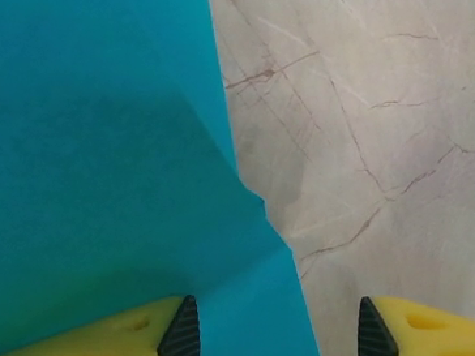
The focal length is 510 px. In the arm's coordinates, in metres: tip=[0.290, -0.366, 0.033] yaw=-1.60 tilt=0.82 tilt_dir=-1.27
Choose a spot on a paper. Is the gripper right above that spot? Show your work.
Paper: at (34, 141)
Spot straight below the gripper: (241, 303)
Error right in the image ≈ -0.036 m
Error up in the image ≈ 0.038 m
Image right, in the arm's axes = (cos(yaw), sin(yaw)) = (cos(-1.60), sin(-1.60)) = (-0.029, -1.000)
Image up, in the arm's axes = (-sin(yaw), cos(yaw)) = (1.000, -0.029)
Move = error right · image right + error up · image up = -0.036 · (-0.029, -1.000) + 0.038 · (1.000, -0.029) = (0.039, 0.035) m
Target = tip + move = (0.290, -0.366) + (0.039, 0.035) = (0.329, -0.331) m
Length of the move = √(0.039² + 0.035²) = 0.052 m
Lined up (within 0.02 m)? 0.052 ≥ 0.02, so no
